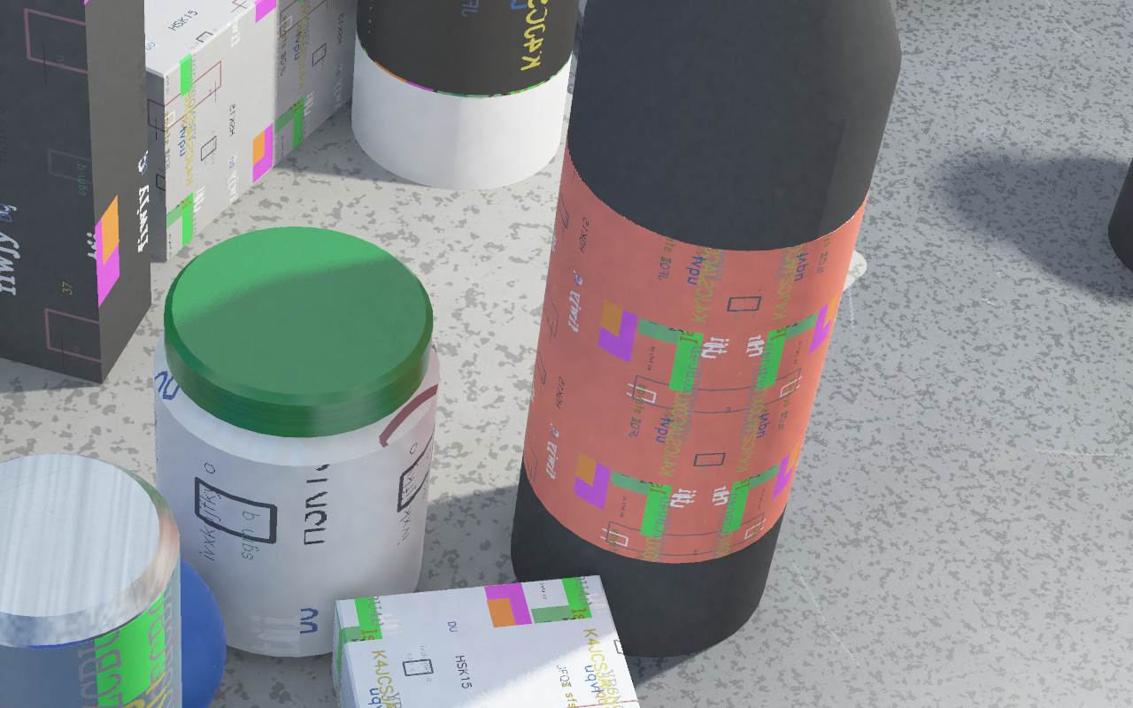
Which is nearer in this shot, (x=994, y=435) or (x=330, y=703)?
(x=330, y=703)

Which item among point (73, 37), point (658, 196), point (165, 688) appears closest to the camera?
point (165, 688)

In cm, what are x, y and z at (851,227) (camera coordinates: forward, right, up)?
(52.6, 6.9, 3.1)

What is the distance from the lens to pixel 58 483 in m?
0.452

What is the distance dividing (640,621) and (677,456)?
6.6 centimetres

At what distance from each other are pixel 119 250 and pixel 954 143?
32.6 cm

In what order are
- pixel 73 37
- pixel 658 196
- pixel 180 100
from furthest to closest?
pixel 180 100 → pixel 73 37 → pixel 658 196

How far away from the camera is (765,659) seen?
2.013 feet

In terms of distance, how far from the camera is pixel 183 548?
57.4 cm

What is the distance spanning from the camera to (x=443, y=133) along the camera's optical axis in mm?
738

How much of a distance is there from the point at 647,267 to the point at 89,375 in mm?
222

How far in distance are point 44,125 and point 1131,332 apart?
0.370 metres

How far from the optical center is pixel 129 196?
25.38 inches

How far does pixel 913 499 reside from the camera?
66.8cm

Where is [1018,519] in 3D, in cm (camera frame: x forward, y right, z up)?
(66.6, 13.9, -5.1)

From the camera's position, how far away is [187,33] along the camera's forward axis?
0.677m

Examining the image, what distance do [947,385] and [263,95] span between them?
0.247m

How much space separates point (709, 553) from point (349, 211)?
219 millimetres

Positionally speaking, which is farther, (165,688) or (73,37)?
(73,37)

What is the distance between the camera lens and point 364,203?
2.440 feet

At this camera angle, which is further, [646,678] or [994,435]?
[994,435]

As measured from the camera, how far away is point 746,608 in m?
0.616

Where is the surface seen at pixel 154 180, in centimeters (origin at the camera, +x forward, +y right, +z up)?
(68.9, -13.1, 5.5)
